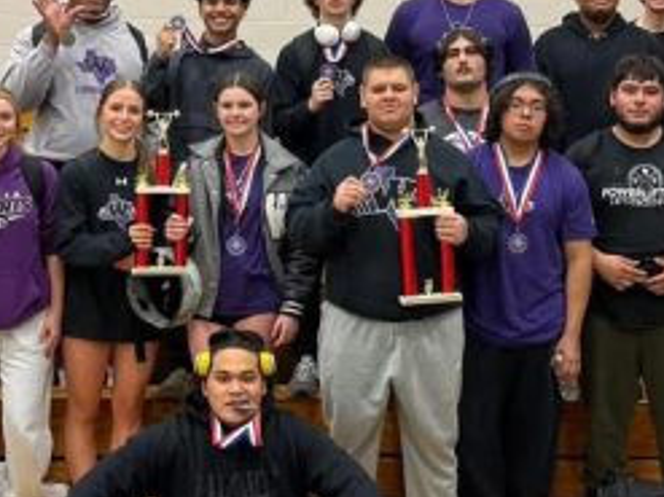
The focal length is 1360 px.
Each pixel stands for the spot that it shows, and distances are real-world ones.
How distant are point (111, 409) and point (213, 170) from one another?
3.43ft

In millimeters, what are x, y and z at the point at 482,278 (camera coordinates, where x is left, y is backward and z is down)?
(-506, -4589, 101)

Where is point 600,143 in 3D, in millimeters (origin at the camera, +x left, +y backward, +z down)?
(-932, -4775, -362)

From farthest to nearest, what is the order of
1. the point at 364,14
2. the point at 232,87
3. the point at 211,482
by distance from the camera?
the point at 364,14, the point at 232,87, the point at 211,482

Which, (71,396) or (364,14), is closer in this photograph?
(71,396)

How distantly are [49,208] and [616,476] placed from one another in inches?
81.9

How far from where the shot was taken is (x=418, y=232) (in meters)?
4.33

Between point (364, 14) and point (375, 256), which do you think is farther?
point (364, 14)

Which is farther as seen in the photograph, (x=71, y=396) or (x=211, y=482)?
(x=71, y=396)

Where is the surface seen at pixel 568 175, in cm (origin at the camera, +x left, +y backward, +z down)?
(-79, -462, -24)

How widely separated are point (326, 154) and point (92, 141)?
1.04 m

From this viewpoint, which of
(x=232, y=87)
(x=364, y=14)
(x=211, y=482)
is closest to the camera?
(x=211, y=482)

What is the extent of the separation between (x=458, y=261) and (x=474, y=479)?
772 millimetres

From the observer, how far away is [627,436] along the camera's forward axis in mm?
4898

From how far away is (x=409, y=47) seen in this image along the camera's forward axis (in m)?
5.25

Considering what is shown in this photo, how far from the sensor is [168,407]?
5.12 meters

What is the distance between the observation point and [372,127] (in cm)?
442

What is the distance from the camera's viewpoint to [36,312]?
461 centimetres

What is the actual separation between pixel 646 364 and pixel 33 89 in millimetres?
2391

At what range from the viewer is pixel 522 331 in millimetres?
4536

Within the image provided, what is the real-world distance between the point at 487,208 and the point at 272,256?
0.75 m

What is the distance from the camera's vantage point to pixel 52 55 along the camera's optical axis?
192 inches

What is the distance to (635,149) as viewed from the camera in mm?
4720
